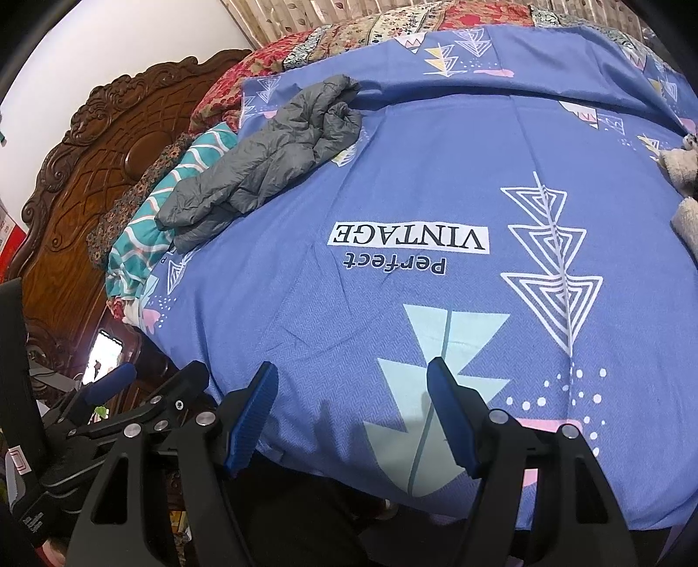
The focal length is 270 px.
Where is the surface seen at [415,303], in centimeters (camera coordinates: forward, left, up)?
(22.5, -5.5, -0.5)

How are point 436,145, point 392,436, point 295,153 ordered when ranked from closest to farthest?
point 392,436, point 436,145, point 295,153

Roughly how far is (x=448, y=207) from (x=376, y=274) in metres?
0.112

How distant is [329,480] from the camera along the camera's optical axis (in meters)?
0.265

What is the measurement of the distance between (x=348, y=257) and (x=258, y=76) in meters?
0.776

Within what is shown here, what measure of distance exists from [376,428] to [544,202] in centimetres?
27.7

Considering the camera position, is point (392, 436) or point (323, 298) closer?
point (392, 436)

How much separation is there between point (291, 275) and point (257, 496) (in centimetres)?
24.5

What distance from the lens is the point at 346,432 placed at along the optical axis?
18.5cm

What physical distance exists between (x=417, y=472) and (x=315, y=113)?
0.530 meters

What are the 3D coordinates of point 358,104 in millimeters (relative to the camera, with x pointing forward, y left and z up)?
(480, -18, 428)

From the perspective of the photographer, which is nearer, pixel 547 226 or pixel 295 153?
pixel 547 226

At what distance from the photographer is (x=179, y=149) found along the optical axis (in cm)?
53.3

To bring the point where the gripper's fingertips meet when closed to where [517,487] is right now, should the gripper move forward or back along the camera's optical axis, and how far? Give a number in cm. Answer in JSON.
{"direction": "back", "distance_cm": 8.6}

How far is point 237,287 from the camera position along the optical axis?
1.075ft

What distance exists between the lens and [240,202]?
426 millimetres

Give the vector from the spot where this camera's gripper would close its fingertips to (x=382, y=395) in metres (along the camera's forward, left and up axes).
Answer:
(0.061, -0.023, -0.036)

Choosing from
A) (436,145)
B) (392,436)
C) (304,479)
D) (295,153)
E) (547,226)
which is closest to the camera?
(392,436)

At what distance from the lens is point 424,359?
19.7cm

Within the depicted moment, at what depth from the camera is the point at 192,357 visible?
31.4 centimetres

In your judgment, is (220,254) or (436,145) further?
(220,254)

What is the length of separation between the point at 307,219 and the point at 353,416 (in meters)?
0.252

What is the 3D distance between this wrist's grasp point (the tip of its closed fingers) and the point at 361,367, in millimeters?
81

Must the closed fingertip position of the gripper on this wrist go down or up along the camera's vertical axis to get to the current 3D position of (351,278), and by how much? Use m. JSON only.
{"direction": "up", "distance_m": 0.055}

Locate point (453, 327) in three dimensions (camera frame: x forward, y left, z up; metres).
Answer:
(0.202, -0.082, -0.024)

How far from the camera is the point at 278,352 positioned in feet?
0.770

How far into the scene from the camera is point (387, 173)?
32.9 cm
